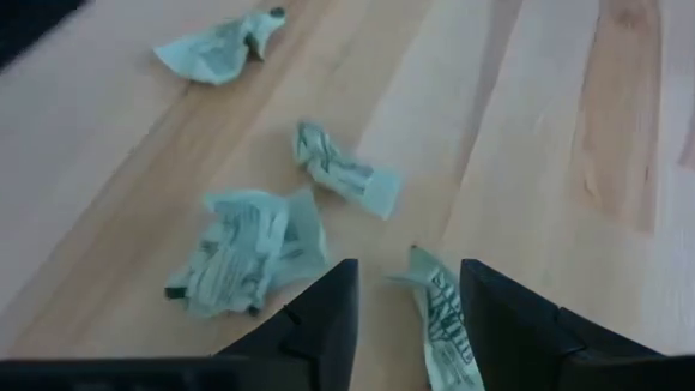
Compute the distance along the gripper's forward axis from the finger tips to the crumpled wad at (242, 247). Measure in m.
0.011 m
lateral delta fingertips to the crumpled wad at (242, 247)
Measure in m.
Left by 0.052 m
